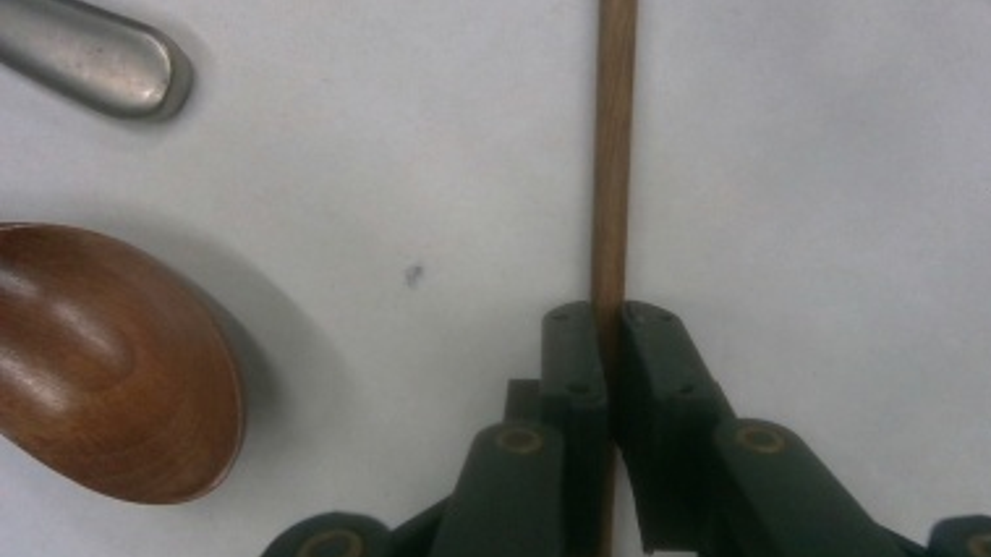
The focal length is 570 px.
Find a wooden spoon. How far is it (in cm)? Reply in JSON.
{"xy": [111, 370], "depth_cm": 9.2}
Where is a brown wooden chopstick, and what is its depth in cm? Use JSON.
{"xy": [610, 152], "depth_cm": 10.4}
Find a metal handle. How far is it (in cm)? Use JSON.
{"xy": [100, 56], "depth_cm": 10.5}
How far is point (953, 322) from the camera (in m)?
0.11
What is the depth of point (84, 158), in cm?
11.0
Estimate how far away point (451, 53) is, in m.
0.11
